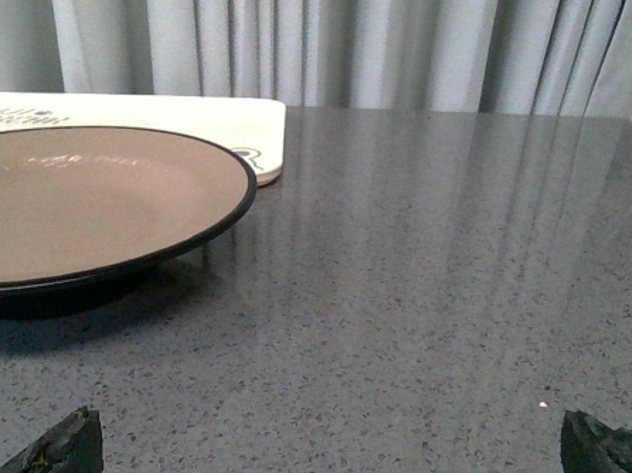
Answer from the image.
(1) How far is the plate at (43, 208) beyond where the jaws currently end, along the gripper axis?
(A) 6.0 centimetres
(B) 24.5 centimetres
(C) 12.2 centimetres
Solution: B
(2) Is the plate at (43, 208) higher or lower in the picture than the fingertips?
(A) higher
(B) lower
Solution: A
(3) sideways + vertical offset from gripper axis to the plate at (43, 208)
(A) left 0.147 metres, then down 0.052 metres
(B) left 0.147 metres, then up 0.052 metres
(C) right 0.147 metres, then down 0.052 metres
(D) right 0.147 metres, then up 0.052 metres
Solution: A
